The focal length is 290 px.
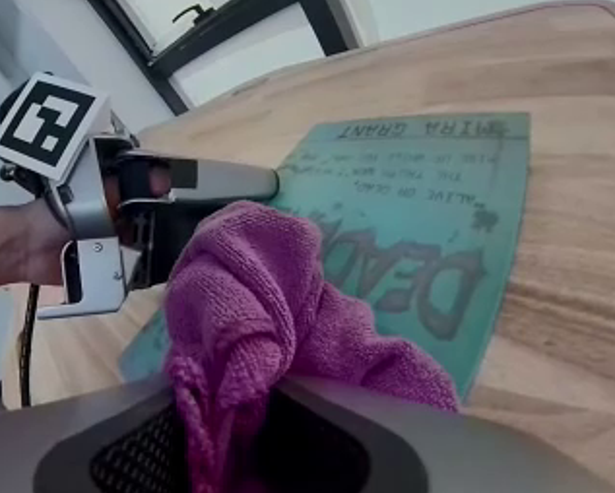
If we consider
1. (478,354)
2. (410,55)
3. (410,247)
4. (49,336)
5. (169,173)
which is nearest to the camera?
(478,354)

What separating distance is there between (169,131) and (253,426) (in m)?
0.80

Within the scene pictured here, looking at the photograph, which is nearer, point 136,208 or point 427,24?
point 136,208

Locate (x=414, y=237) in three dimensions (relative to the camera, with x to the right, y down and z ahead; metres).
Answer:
(0.051, -0.004, 0.141)

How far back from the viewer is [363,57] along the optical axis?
0.42 m

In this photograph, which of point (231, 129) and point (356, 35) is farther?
point (356, 35)

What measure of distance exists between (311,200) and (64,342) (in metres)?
0.32

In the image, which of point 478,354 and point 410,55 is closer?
point 478,354

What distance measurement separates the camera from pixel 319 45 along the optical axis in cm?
80.9

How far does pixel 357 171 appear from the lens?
0.19 metres

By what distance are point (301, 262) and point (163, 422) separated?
0.221 feet

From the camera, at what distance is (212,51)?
0.97 metres

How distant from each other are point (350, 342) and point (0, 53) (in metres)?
2.34

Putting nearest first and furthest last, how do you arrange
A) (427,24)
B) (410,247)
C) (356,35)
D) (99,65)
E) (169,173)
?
(410,247) < (169,173) < (427,24) < (356,35) < (99,65)

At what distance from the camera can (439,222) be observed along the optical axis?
140 millimetres

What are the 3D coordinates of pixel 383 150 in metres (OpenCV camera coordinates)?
(0.051, -0.062, 0.190)

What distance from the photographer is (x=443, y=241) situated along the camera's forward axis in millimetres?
133

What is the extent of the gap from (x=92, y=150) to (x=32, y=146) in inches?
1.55

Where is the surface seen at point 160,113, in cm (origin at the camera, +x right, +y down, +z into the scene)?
(-71.3, -66.7, 125.0)

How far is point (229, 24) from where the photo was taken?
0.83 m

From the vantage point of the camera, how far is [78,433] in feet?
0.16

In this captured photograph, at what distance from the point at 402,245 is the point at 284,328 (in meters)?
0.07

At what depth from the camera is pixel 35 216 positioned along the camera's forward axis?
0.423 ft
